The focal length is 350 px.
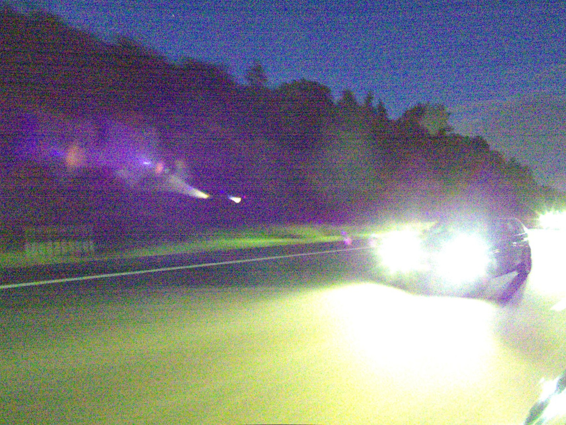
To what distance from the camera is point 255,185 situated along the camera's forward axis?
71.1 ft

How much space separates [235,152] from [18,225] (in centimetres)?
1357

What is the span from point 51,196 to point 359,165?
25635 mm

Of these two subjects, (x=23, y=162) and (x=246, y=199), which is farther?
(x=246, y=199)

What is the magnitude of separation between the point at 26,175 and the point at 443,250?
15.5m

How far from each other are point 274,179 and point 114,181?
32.4 feet

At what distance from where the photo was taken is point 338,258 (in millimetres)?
11035

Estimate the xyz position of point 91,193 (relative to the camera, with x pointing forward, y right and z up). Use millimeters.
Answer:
(15397, -8447, 809)

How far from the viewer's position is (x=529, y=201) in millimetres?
57520

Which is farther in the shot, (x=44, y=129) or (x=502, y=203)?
(x=502, y=203)

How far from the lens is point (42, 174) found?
47.3 ft

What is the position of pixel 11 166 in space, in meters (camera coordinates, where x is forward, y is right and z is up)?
(14.31, -11.12, 1.80)

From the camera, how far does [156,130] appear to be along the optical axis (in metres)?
20.5

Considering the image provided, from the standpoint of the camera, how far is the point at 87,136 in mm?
16791

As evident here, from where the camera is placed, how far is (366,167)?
106ft

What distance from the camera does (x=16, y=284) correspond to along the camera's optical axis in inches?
278

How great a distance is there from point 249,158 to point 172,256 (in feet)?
43.2

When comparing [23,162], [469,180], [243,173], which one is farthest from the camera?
[469,180]

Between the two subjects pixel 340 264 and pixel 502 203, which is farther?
pixel 502 203

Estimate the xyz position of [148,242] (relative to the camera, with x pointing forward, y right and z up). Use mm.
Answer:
(13081, -5008, -1067)

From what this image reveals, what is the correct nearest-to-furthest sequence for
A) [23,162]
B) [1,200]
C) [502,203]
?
[1,200], [23,162], [502,203]

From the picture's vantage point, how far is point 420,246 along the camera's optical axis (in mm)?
7487

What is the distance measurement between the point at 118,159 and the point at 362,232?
13.8m
